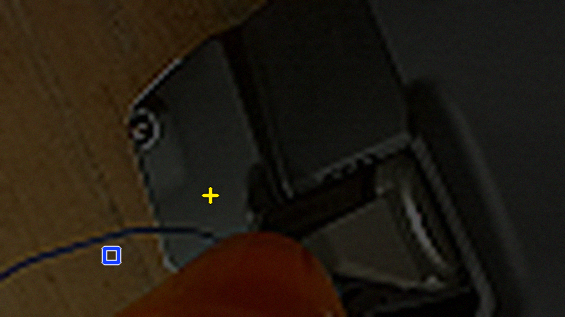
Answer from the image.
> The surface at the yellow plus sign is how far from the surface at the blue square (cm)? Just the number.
66.8
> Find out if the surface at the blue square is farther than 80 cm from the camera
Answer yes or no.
yes
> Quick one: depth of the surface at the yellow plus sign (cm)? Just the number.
58.2
